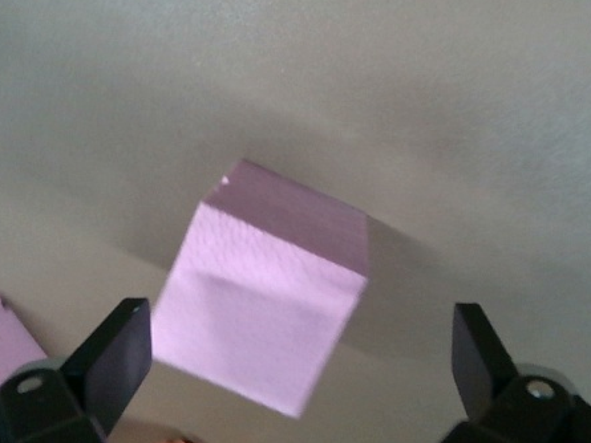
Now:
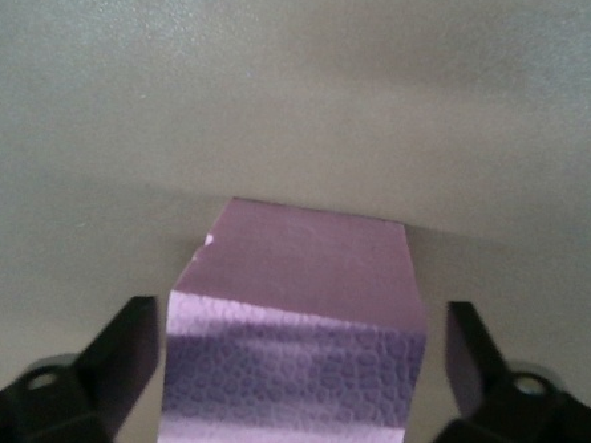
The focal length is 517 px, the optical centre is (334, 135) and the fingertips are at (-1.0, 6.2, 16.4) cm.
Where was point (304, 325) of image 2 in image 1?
[285, 250]
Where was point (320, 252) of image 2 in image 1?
[302, 211]
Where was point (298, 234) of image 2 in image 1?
[287, 195]
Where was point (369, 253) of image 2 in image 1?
[337, 223]
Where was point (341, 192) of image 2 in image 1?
[325, 178]
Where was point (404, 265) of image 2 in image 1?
[360, 237]
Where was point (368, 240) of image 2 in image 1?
[337, 215]
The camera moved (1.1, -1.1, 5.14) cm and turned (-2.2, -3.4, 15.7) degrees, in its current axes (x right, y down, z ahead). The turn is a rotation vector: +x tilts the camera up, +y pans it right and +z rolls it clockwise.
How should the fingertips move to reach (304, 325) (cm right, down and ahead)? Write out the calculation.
Match in image 1: (285, 250)
Lens distortion: small
Without the rotation = (285, 250) rotated by (2.2, 3.4, -15.7) degrees = (346, 234)
Parallax in y = 234 − 325 = -91 px
Pixels from centre = 234 − 135 = 99 px
Depth = (focal length × move down − pixels from centre × move ahead) / parallax = (517 × (-1.1) − 99 × 5.14) / (-91) = (-568.7 − 508.86) / (-91) = -1077.56 / (-91) = 11.8 cm
Right of the camera = (x − centre x) × depth / focal length = (304 − 334) × 11.8 / 517 = -0.7 cm
Down from the camera = (y − centre y) × depth / focal length = (325 − 135) × 11.8 / 517 = 4.3 cm
Offset = (right, down, depth) − fingertips = (-0.7, 4.3, 11.8) − (-1.0, 6.2, 16.4) = (0.3, -1.9, -4.6) cm
Between the fingers? no
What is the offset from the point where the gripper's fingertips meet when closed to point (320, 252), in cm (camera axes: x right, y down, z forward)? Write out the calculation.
Match in image 1: (302, 211)
Lens distortion: small
Without the rotation = (302, 211) rotated by (2.2, 3.4, -15.7) degrees = (351, 193)
Parallax in y = 193 − 252 = -59 px
Pixels from centre = 193 − 135 = 58 px
Depth = (focal length × move down − pixels from centre × move ahead) / parallax = (517 × (-1.1) − 58 × 5.14) / (-59) = (-568.7 − 298.12) / (-59) = -866.82 / (-59) = 14.7 cm
Right of the camera = (x − centre x) × depth / focal length = (320 − 334) × 14.7 / 517 = -0.4 cm
Down from the camera = (y − centre y) × depth / focal length = (252 − 135) × 14.7 / 517 = 3.3 cm
Offset = (right, down, depth) − fingertips = (-0.4, 3.3, 14.7) − (-1.0, 6.2, 16.4) = (0.6, -2.9, -1.7) cm
Between the fingers? no
